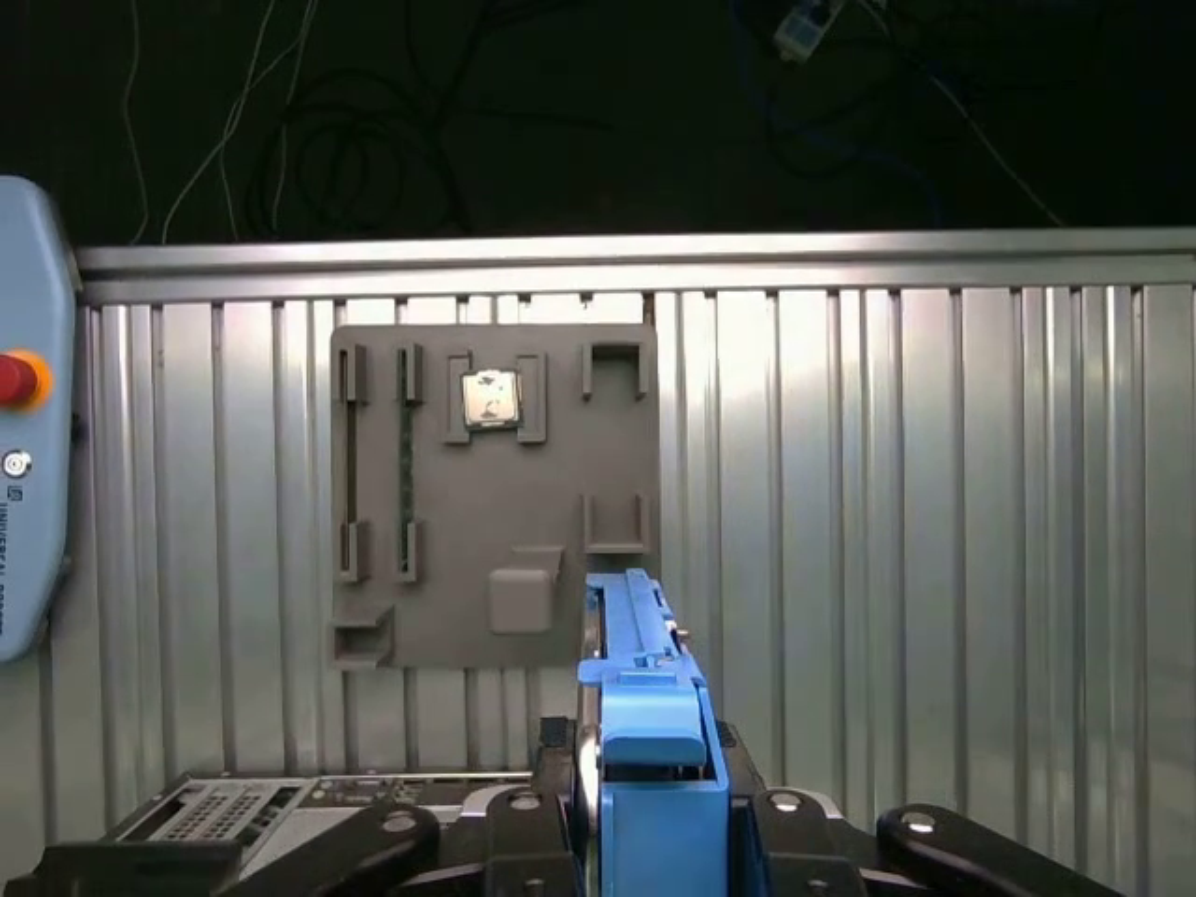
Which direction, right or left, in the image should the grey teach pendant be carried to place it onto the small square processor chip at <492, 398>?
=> right
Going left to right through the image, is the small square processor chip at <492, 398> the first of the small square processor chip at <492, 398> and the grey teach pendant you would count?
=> no
